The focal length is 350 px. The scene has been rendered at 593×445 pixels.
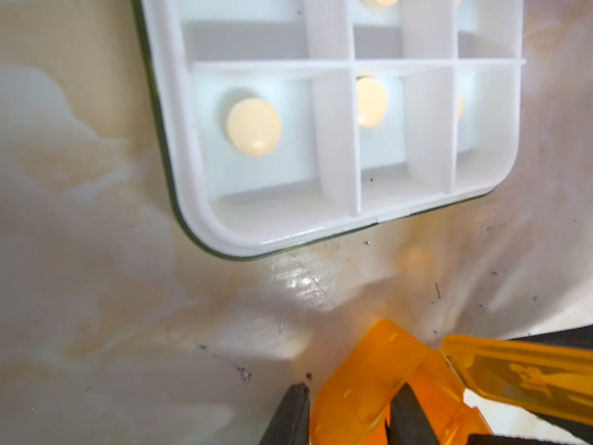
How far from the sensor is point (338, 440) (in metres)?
0.089

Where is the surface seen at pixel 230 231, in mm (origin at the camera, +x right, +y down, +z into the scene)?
(-12, 1, 70)

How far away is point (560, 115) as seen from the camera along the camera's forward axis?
0.126 meters

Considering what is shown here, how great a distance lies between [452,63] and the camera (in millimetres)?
76

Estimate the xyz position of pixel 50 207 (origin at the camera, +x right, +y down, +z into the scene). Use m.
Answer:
(-0.045, -0.003, 0.071)

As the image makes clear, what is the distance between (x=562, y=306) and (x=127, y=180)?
18.1 centimetres

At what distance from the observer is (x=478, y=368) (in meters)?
0.090

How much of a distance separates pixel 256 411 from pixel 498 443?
65 millimetres

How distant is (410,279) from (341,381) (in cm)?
3.6

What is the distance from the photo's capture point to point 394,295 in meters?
0.108

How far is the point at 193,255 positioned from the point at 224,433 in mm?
45

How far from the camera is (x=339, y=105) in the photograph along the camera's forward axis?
0.238 feet

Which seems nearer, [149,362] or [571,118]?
[149,362]

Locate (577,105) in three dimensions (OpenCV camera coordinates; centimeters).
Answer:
(11.7, -4.5, 12.9)

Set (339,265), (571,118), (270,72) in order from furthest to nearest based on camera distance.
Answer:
(571,118), (339,265), (270,72)

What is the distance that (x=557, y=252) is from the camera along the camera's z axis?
14.1 centimetres

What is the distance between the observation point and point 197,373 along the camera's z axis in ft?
0.289

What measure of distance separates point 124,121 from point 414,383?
9.3 cm

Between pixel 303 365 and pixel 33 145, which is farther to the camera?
pixel 303 365

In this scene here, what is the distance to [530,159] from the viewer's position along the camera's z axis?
12.3 centimetres

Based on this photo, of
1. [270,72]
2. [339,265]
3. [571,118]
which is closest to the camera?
[270,72]

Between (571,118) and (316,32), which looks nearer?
(316,32)

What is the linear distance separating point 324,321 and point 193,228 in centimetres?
4.8
